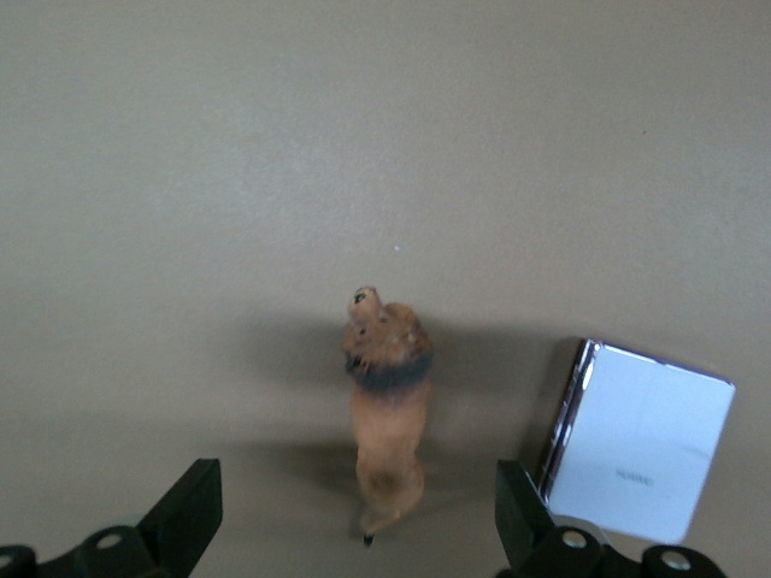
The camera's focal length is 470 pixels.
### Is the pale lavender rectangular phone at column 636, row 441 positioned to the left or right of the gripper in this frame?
right

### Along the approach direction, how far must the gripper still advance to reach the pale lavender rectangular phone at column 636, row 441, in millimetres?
64 mm

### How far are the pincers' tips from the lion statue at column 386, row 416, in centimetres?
2.1 cm

